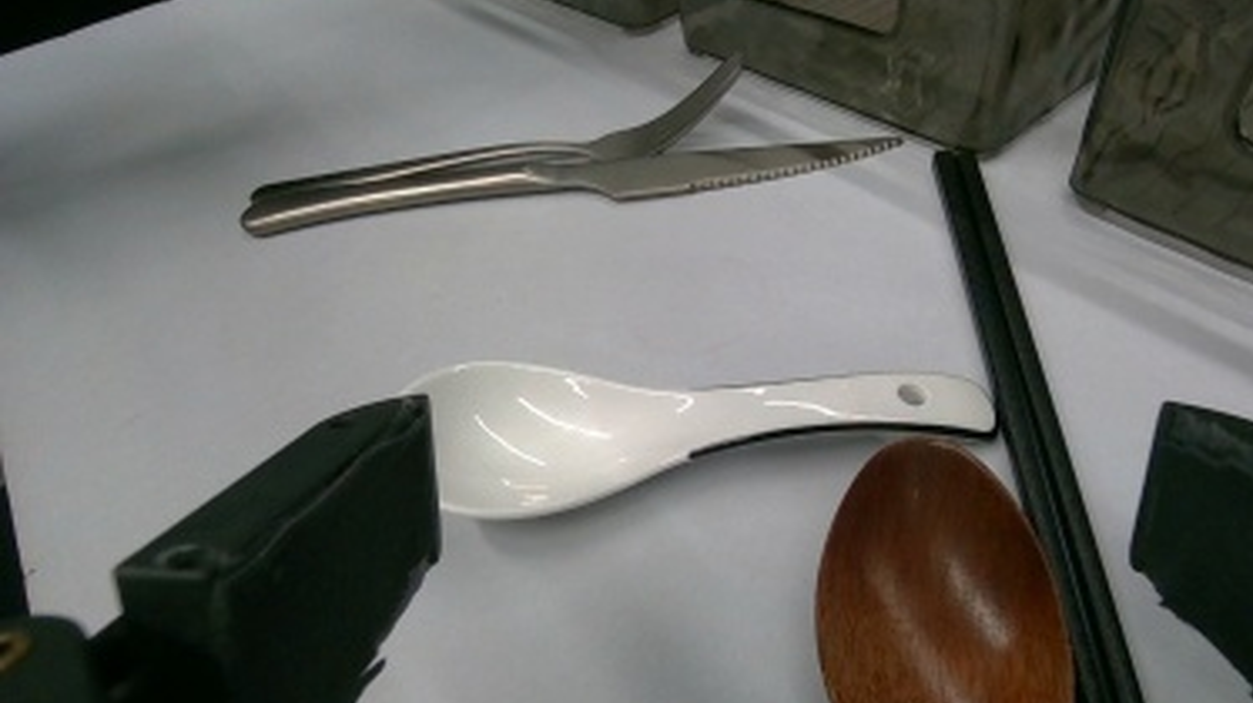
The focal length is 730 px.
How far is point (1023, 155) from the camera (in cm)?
22.7
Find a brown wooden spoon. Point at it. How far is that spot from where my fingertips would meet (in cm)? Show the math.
Where the fingertips would meet: pixel (767, 407), depth ≈ 11.2 cm
Brown wooden spoon: pixel (943, 641), depth ≈ 12.6 cm
Forward = object depth - fingertip depth = 12.6 - 11.2 = 1.4 cm
Right of the fingertips ≈ 3.2 cm
Down from the fingertips ≈ 4.1 cm
Distance = √(forward² + right² + down²) = √(1.4² + 3.2² + 4.1²) = 5.4 cm
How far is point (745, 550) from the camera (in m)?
0.15
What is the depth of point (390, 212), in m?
0.26
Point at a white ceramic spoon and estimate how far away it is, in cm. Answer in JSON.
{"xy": [551, 436], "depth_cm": 16.2}
